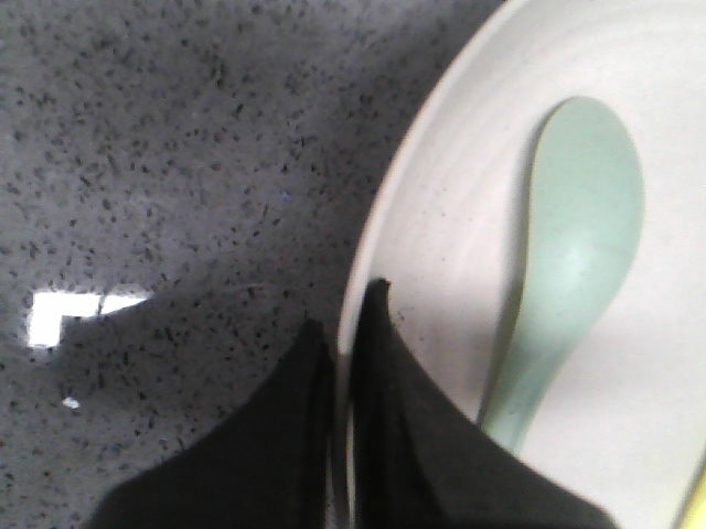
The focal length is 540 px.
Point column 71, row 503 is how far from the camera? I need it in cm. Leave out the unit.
14.3
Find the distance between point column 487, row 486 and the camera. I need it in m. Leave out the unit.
0.064
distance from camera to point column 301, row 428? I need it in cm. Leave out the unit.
7.6
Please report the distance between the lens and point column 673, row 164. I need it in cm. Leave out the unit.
16.8
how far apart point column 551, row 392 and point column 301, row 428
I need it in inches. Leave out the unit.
4.7
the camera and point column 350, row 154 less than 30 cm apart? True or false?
True
